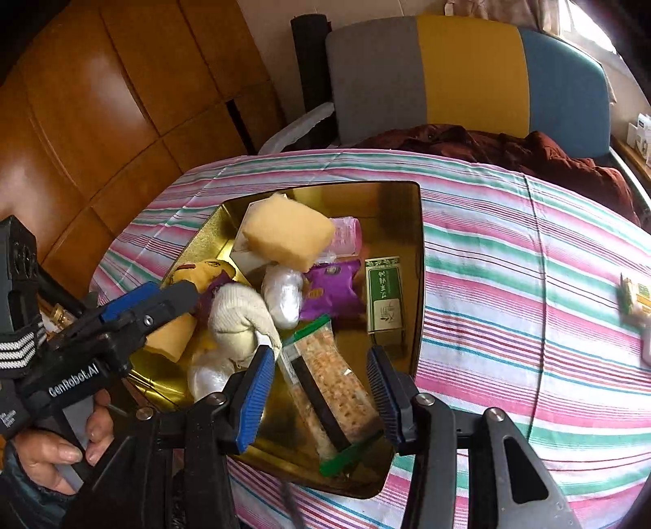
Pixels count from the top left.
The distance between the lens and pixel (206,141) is 900 millimeters.
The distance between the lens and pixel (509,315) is 175 millimeters.
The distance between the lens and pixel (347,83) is 733 millimeters.
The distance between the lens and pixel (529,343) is 155 millimeters.
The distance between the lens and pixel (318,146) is 1002 millimeters.
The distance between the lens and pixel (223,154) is 1003 millimeters.
